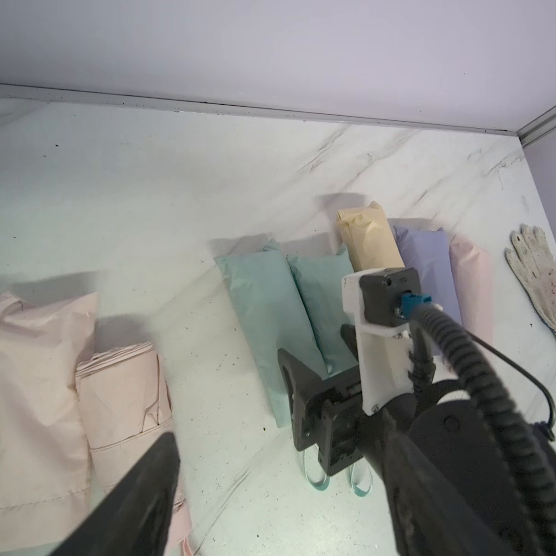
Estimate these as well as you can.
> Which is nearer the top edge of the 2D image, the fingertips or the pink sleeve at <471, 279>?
The pink sleeve at <471, 279> is closer to the top edge than the fingertips.
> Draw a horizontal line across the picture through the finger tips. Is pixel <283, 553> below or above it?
In the picture, pixel <283, 553> is below the finger tips.
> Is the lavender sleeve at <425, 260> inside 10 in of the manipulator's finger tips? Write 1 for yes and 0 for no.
0
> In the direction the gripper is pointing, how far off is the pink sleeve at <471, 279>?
31.7 cm or so.
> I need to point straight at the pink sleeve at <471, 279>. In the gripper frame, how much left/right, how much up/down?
Go 25.2 cm right and 11.2 cm down.
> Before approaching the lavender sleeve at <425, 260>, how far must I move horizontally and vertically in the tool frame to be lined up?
Go 18.3 cm right and 8.5 cm down.
